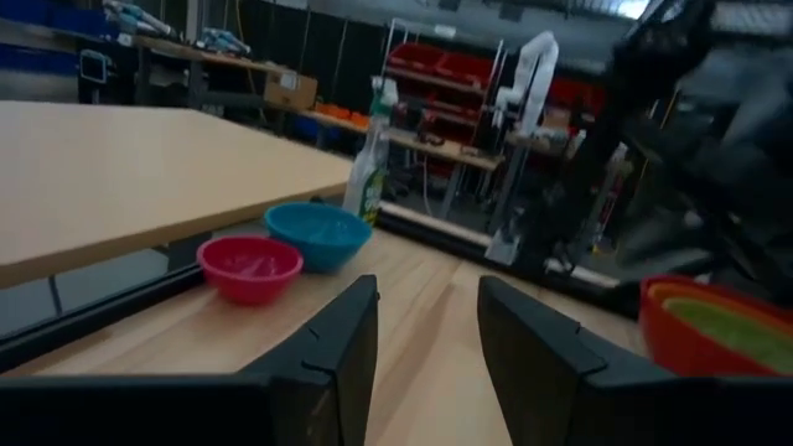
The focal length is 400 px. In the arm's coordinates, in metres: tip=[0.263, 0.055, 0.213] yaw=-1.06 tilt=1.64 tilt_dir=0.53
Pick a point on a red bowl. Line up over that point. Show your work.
Red bowl: pixel (252, 265)
Going straight down, the gripper lands: below the image
Gap right in the image: about -0.155 m
Gap up in the image: about 0.371 m
Image right, in the arm's axes = (cos(yaw), sin(yaw)) = (cos(-1.06), sin(-1.06)) = (0.489, -0.872)
Image up, in the arm's axes = (-sin(yaw), cos(yaw)) = (0.872, 0.489)
Move = gap right * image right + gap up * image up = -0.155 * (0.489, -0.872) + 0.371 * (0.872, 0.489) = (0.248, 0.317) m
Target = tip + move = (0.263, 0.055) + (0.248, 0.317) = (0.511, 0.372) m
Distance to move = sqrt(0.248^2 + 0.317^2) = 0.402 m
Lined up already (within 0.02 m)? 0.402 >= 0.02, so no
